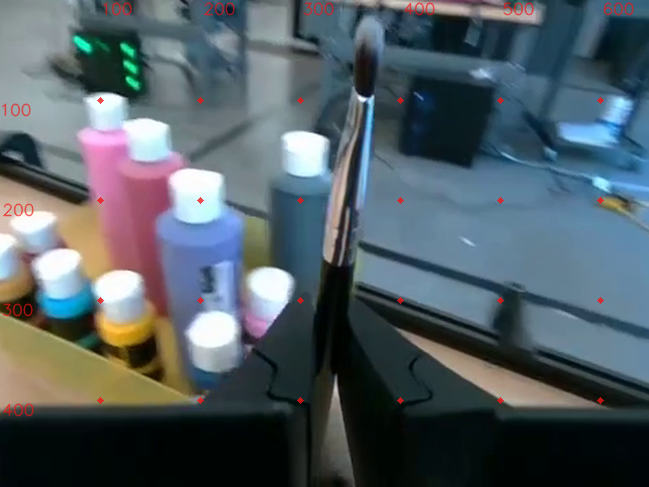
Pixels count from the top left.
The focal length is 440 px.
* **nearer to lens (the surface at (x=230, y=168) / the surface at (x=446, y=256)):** the surface at (x=446, y=256)
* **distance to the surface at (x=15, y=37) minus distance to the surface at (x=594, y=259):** 2.41 metres
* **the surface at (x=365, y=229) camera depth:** 2.05 metres
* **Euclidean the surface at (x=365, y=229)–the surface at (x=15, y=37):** 4.79 metres
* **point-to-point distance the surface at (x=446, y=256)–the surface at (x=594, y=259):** 0.66 metres
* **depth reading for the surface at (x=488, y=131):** 2.79 metres
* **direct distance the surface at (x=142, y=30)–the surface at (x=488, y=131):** 2.53 metres
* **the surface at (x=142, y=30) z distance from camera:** 3.12 metres
